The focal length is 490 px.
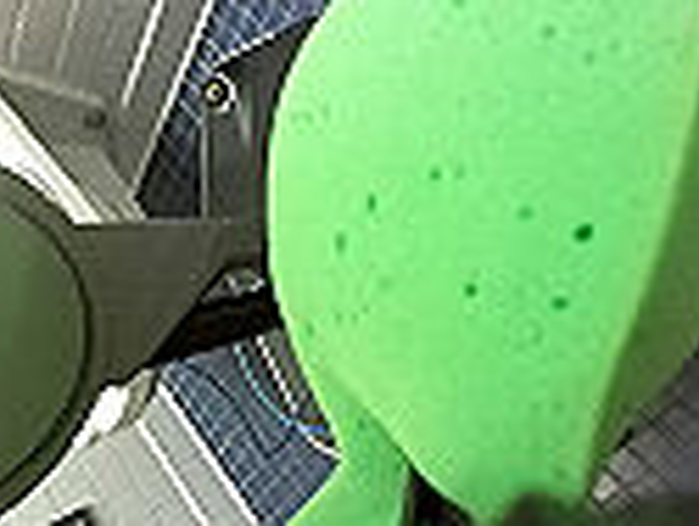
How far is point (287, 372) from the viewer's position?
24.65 inches

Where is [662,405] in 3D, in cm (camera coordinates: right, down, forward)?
(44.7, 20.4, 66.7)

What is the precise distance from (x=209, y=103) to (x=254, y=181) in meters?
0.133

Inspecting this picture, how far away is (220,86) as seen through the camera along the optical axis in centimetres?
68.8

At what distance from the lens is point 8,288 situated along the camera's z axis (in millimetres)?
162

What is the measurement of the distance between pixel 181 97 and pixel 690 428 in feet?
3.810

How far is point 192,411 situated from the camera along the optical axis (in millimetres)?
1222

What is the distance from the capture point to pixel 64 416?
174 mm

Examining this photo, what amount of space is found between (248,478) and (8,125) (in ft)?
2.865

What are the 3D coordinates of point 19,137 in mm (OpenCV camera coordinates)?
(-533, -204, 820)

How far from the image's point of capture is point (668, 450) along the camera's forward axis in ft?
2.211

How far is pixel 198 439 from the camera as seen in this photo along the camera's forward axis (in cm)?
119.8

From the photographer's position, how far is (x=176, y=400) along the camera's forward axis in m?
1.230

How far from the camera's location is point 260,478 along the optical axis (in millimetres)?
1154

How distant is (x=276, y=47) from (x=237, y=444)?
91.0 centimetres

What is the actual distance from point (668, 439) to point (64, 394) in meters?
0.777

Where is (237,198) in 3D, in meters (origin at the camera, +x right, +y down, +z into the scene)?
(-0.155, -0.090, 0.695)
